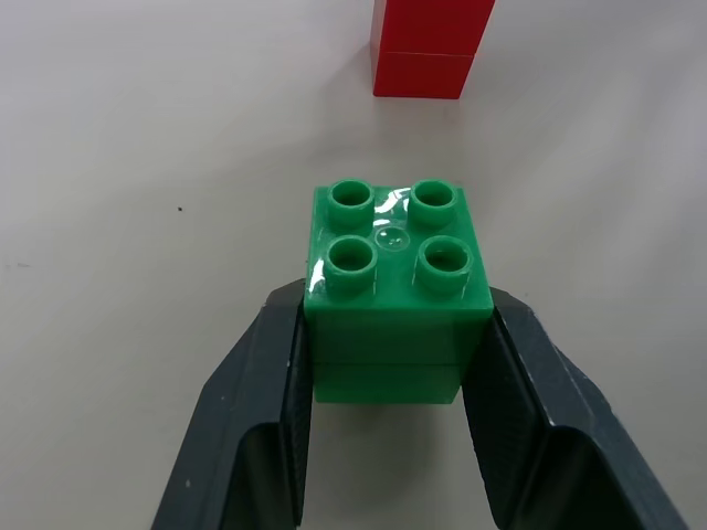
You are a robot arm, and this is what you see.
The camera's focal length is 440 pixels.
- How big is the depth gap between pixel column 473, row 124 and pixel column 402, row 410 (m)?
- Approx. 0.067 meters.
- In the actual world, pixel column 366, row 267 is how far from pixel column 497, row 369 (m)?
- Approx. 0.027 meters.
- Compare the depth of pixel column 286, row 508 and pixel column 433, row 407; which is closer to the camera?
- Pixel column 286, row 508.
